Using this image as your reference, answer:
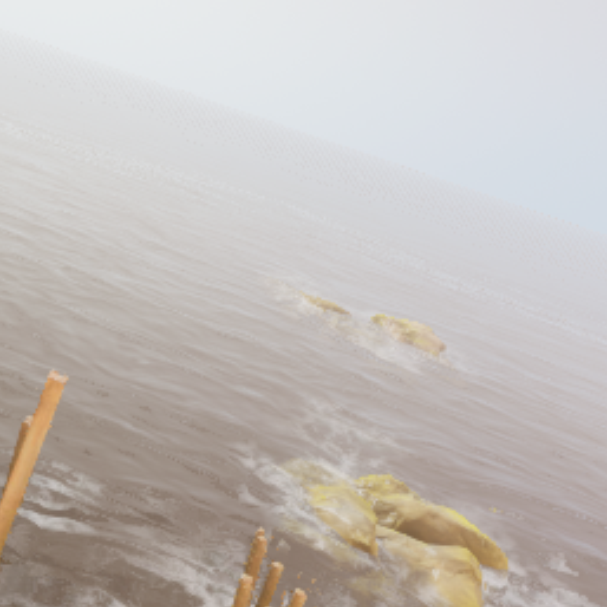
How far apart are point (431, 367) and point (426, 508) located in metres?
21.3

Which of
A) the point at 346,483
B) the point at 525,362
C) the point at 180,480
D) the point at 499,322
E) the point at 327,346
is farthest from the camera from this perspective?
the point at 499,322

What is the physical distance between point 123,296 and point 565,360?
42.1 m

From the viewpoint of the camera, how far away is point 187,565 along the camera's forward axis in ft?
65.8

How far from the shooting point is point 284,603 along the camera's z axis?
2037 cm

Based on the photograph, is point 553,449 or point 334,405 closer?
point 334,405

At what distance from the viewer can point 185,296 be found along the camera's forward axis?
4289 cm

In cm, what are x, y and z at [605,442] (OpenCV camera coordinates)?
(1632, 717, 4690)

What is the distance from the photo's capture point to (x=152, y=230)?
186ft

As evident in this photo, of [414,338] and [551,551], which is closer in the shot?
[551,551]

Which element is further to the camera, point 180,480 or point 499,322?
point 499,322

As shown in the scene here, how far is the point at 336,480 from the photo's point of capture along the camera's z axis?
26.0 meters

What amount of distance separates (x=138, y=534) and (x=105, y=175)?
58.5 m

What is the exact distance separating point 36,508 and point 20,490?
24.3 feet

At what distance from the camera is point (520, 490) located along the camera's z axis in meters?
34.5

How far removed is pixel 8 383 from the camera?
24.9m

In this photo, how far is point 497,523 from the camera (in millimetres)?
30291

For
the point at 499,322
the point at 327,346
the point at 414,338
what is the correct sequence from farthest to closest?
the point at 499,322 → the point at 414,338 → the point at 327,346

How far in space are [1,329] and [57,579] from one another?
13776 millimetres

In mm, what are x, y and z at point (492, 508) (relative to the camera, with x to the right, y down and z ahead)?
(6735, 7310, 31371)

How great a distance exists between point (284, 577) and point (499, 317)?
5891cm

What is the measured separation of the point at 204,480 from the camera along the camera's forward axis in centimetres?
2435

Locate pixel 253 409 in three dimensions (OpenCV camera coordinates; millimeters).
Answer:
(-2184, 3998, 31236)
